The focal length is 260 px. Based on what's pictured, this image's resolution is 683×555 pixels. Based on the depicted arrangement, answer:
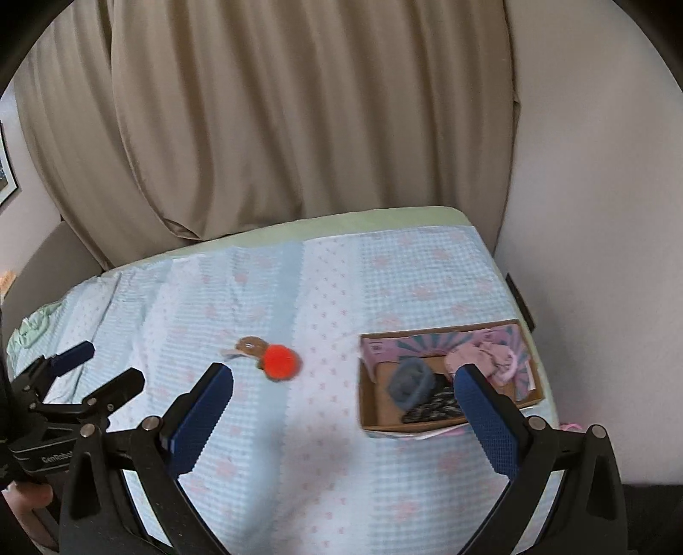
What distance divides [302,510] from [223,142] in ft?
3.271

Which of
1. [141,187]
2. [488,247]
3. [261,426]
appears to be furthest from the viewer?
[488,247]

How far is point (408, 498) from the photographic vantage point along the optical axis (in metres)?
0.324

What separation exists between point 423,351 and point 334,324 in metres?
0.214

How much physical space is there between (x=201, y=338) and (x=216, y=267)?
0.925 feet

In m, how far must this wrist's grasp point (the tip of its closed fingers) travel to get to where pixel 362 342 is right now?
0.328

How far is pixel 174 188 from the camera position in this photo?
757 millimetres

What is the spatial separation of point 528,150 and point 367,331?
0.746 meters

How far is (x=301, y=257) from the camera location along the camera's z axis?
76.8 cm

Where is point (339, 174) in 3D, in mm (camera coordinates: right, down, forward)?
(-11, -404, 856)

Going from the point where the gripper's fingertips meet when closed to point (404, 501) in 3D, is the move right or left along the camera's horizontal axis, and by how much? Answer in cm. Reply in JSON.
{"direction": "right", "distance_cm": 10.1}

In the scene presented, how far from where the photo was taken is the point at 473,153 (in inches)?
28.58

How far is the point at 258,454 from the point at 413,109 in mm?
997

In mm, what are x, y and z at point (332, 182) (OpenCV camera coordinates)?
(-34, -386, 883)

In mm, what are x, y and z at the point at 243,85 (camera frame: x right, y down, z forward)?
(-294, -609, 562)

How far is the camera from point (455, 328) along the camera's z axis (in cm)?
42.7

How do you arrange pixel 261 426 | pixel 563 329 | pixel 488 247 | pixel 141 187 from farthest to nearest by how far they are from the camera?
pixel 488 247, pixel 141 187, pixel 563 329, pixel 261 426

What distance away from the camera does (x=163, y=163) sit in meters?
0.678

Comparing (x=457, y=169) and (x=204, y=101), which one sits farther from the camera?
(x=457, y=169)

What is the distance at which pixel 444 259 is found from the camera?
2.202ft

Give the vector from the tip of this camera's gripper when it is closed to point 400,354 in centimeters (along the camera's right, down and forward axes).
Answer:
(10.9, 8.7, 35.1)

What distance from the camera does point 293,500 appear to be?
34.9 centimetres

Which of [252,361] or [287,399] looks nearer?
[287,399]

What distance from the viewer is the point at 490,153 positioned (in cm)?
69.3

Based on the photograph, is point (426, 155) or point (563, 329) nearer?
point (563, 329)

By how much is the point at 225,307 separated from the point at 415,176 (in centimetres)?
76.1

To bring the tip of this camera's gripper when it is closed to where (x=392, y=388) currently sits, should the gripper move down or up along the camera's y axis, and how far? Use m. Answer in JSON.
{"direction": "down", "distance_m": 0.134}
